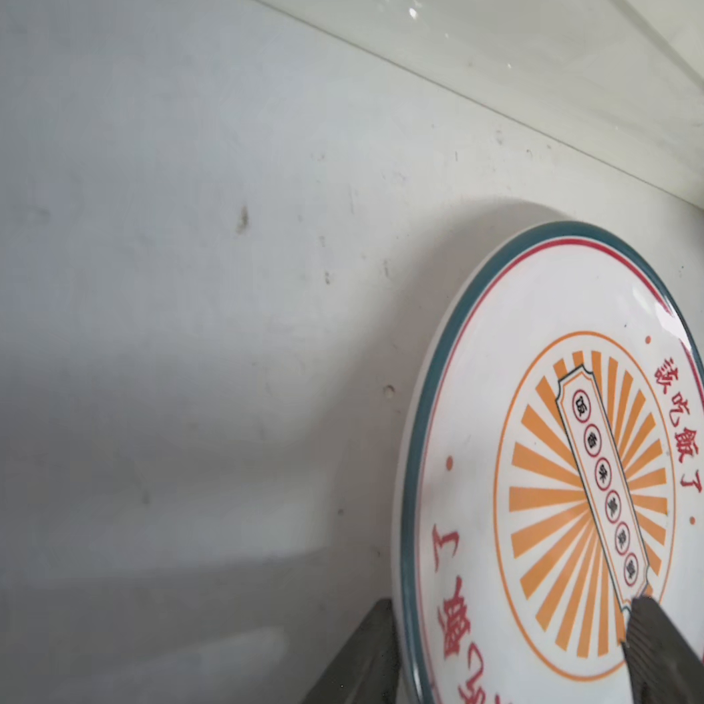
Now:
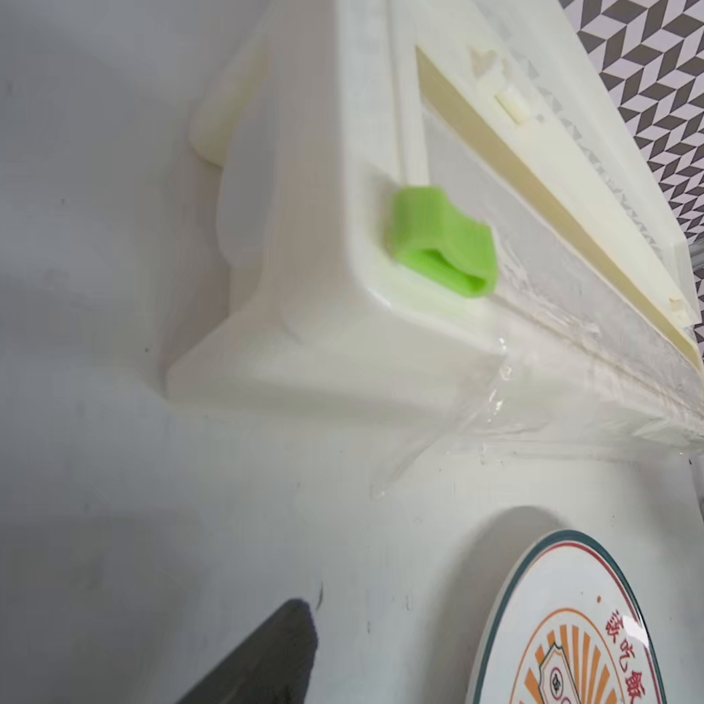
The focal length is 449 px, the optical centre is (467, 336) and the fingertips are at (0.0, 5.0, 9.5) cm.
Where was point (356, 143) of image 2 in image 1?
out of view
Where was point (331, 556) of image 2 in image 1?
[262, 178]
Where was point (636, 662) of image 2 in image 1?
[691, 418]
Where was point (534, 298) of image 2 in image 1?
out of view
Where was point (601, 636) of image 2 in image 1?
[648, 381]
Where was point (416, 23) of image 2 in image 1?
out of view
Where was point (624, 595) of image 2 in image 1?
[678, 336]
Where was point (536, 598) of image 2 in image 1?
[554, 304]
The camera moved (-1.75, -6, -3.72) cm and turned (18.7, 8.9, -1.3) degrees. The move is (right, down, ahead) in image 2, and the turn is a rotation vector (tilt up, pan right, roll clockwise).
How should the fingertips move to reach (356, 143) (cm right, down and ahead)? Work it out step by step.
Same point in image 1: out of view, so can't triangulate
Depth by eye ~ 8.5 cm
Right of the camera ~ -2.1 cm
Down from the camera ~ -3.4 cm
Offset = (right, down, depth) - fingertips = (-2.1, -3.4, 8.5) - (0.0, 5.0, 9.5) = (-2.1, -8.4, -1.0) cm
Between the fingers? no
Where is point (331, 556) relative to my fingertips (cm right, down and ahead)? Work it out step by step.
Same point in image 1: (262, 178)
Lens distortion: small, but non-square pixels can throw off triangulation
Depth by eye ~ 14.5 cm
Right of the camera ~ -4.4 cm
Down from the camera ~ 6.6 cm
Offset = (right, down, depth) - fingertips = (-4.4, 6.6, 14.5) - (0.0, 5.0, 9.5) = (-4.4, 1.6, 5.0) cm
Between the fingers? no
